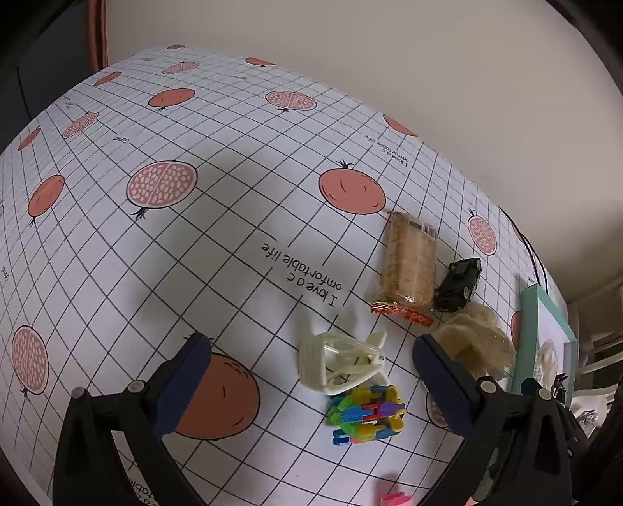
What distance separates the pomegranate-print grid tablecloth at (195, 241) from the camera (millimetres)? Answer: 163 millimetres.
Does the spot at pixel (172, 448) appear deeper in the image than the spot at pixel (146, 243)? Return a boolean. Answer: False
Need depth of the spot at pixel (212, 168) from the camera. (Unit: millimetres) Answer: 194 millimetres.
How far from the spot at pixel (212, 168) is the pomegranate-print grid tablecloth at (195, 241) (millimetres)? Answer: 79 millimetres.
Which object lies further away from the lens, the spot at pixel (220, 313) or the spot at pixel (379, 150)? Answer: The spot at pixel (379, 150).
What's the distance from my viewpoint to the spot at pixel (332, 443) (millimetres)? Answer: 130 millimetres.
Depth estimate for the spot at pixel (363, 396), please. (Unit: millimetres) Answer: 127 millimetres.
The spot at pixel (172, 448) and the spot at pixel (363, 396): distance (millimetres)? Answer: 130 millimetres.
